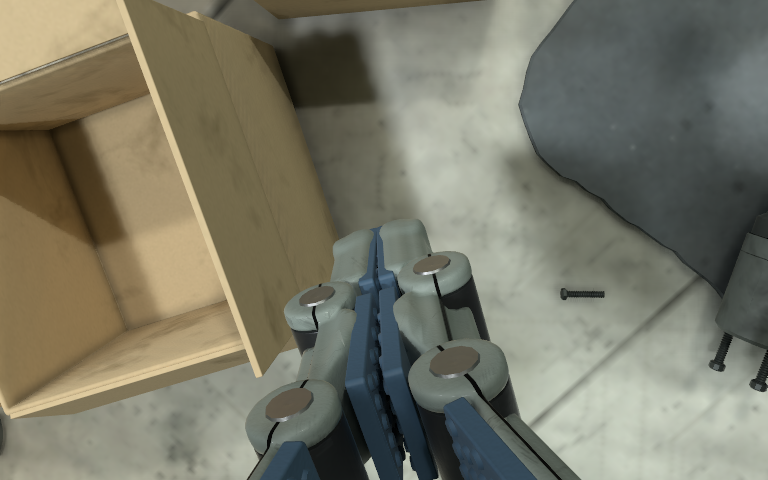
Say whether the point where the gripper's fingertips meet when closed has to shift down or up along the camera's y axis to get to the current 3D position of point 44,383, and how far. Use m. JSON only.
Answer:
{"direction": "down", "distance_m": 0.056}

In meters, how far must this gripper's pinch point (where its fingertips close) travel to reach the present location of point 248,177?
0.113

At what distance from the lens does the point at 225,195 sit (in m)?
0.231

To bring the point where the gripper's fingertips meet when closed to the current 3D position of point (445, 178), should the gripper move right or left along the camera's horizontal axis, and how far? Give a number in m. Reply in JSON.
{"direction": "right", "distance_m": 0.034}

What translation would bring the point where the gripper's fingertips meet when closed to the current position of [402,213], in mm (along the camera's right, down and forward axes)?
(9, -29, 224)

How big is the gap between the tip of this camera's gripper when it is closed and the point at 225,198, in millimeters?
86

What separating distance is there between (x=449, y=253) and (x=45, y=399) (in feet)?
0.766

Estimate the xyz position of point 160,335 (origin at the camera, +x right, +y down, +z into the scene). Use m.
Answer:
(-0.119, 0.051, 0.363)

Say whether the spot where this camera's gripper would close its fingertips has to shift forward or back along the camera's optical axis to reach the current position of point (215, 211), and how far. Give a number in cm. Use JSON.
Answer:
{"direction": "forward", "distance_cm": 4.7}

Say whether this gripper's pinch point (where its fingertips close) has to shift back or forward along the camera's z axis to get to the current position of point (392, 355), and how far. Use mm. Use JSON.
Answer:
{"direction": "back", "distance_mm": 52}

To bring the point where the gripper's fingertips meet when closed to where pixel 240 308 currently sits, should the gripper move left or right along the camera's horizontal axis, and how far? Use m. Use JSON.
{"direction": "left", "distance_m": 0.046}

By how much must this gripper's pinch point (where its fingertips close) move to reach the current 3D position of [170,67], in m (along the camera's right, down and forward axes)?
(-0.070, -0.069, 0.048)

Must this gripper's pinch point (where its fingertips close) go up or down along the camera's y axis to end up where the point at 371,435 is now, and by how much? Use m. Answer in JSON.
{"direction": "down", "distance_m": 0.020}

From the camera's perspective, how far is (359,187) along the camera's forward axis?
393 millimetres

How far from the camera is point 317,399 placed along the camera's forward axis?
0.110 meters

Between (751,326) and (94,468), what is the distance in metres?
0.397

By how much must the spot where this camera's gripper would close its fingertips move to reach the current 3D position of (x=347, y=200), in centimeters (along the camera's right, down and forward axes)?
(-2.3, -3.7, 22.6)

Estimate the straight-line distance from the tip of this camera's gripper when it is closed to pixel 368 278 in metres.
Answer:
0.019

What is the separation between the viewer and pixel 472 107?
38.0cm

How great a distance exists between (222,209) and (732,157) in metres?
0.283
